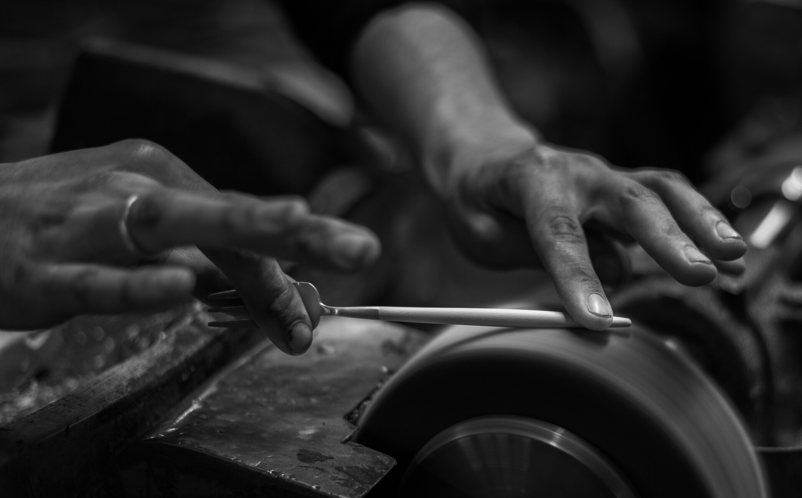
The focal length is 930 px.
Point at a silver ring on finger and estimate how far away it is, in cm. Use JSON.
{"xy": [127, 232], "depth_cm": 36.1}
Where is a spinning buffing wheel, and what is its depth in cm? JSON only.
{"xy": [560, 419], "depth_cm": 43.5}
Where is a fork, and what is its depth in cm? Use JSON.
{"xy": [406, 313], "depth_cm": 43.6}
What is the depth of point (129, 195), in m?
0.366
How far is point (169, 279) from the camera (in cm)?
35.0
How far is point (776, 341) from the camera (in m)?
0.600
